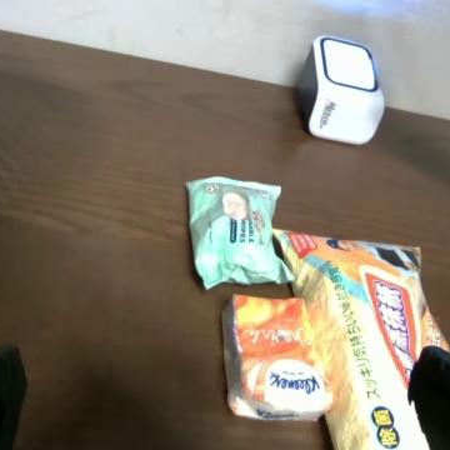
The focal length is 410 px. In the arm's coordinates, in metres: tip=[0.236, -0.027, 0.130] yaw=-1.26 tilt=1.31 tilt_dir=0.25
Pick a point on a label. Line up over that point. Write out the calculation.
Label: at (303, 241)
Where the gripper would land: below the image
Error right in the image: about 0.097 m
Error up in the image: about 0.179 m
Image right, in the arm's axes = (cos(yaw), sin(yaw)) = (cos(-1.26), sin(-1.26)) = (0.306, -0.952)
Image up, in the arm's axes = (-sin(yaw), cos(yaw)) = (0.952, 0.306)
Move = error right * image right + error up * image up = 0.097 * (0.306, -0.952) + 0.179 * (0.952, 0.306) = (0.200, -0.038) m
Target = tip + move = (0.236, -0.027) + (0.200, -0.038) = (0.436, -0.065) m
Distance to move = sqrt(0.200^2 + (-0.038)^2) = 0.204 m
Lined up already (within 0.02 m)? 0.204 >= 0.02, so no
